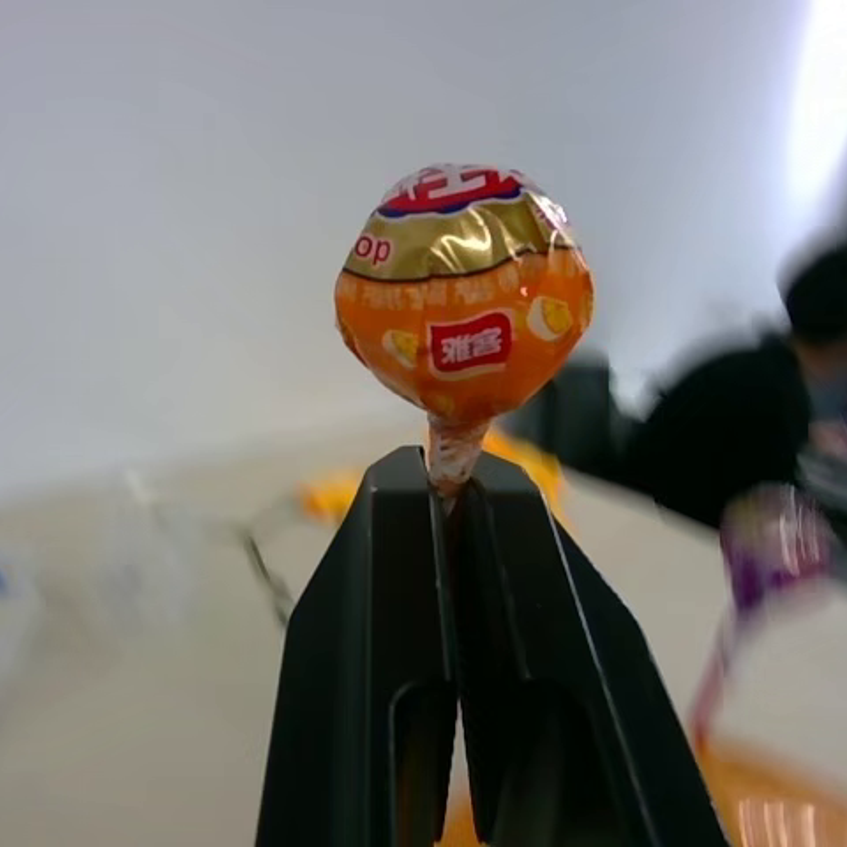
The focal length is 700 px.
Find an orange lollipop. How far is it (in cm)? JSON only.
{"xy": [464, 283], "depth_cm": 7.7}
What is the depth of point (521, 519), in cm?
7.7
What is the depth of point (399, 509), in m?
0.079
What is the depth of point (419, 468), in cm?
8.8
